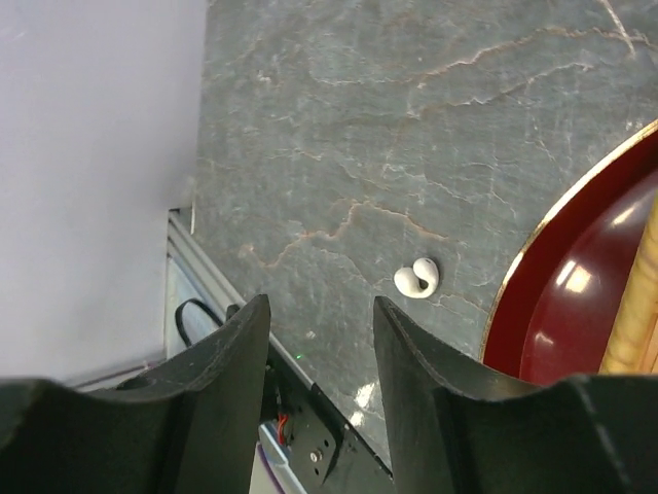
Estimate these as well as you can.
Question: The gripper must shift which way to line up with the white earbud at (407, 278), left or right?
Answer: Right, I think.

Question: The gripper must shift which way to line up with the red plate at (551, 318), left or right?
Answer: Right, I think.

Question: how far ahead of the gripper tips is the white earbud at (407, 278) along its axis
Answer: Still 6 centimetres.

